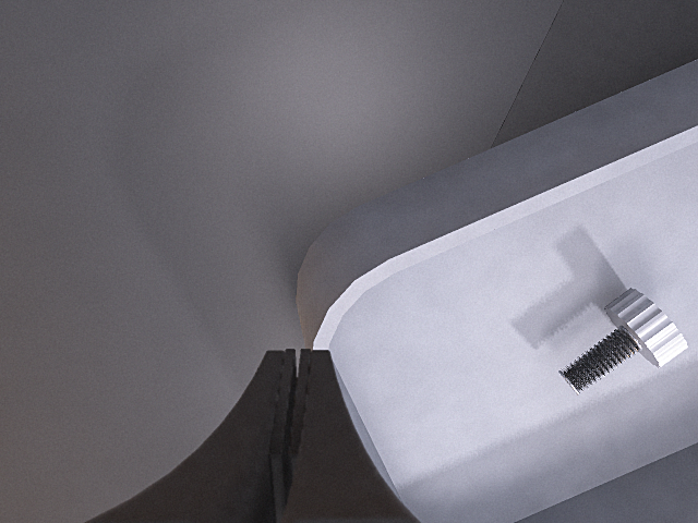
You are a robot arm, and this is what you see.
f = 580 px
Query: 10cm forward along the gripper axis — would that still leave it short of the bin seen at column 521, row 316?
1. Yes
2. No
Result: 1. Yes
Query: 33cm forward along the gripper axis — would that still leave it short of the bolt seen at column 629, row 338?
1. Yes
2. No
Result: 2. No
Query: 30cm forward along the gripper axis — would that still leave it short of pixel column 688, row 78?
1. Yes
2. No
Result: 2. No
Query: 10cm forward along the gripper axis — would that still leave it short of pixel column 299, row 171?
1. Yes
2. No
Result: 1. Yes
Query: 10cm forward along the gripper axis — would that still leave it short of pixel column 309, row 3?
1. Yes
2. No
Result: 1. Yes
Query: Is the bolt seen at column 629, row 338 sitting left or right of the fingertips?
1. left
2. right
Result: 2. right
